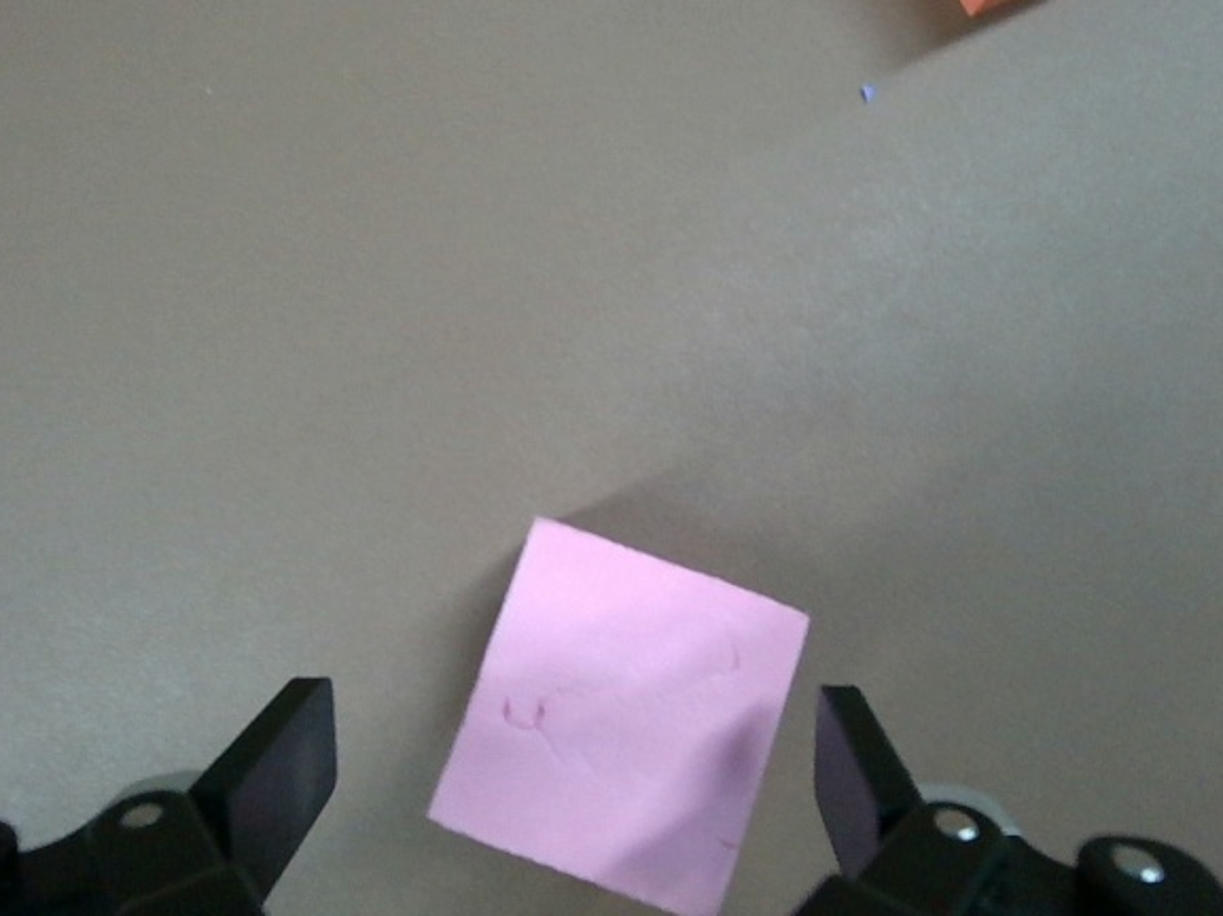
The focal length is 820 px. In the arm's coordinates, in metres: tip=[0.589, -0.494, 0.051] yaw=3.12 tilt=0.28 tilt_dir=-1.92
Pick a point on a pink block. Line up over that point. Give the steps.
Pink block: pixel (613, 741)
Going straight down, the gripper lands at: (576, 726)
Error right in the image ≈ 0.007 m
Error up in the image ≈ -0.002 m
Image right, in the arm's axes = (cos(yaw), sin(yaw)) = (cos(3.12), sin(3.12)) = (-1.000, 0.022)
Image up, in the arm's axes = (-sin(yaw), cos(yaw)) = (-0.022, -1.000)
Move = error right · image right + error up · image up = 0.007 · (-1.000, 0.022) + (-0.002) · (-0.022, -1.000) = (-0.007, 0.002) m
New position = tip + move = (0.589, -0.494) + (-0.007, 0.002) = (0.582, -0.492) m
Length of the move = √((-0.007)² + 0.002²) = 0.007 m
Lined up already (within 0.02 m)? 0.007 < 0.02, so yes
